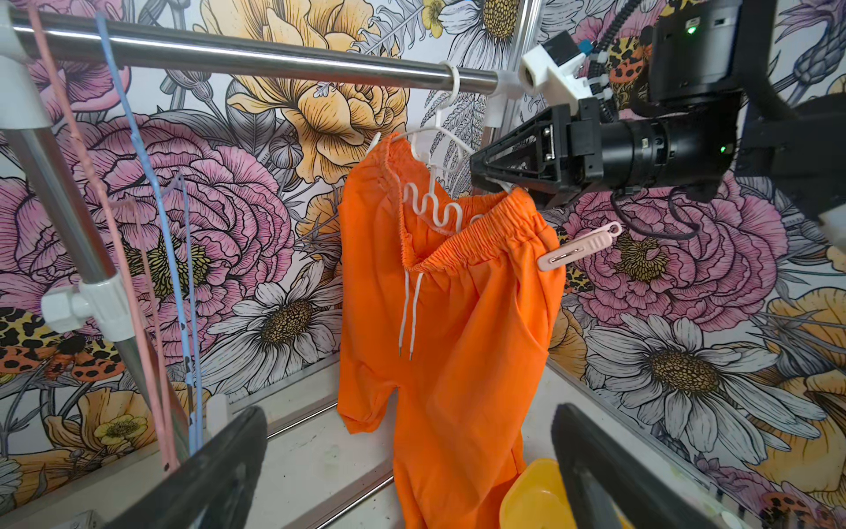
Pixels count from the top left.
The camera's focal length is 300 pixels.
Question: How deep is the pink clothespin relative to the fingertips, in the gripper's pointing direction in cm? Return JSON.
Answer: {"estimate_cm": 15.9}

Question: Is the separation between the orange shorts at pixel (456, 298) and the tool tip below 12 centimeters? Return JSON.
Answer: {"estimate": false}

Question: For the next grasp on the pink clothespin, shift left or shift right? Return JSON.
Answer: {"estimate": "right"}

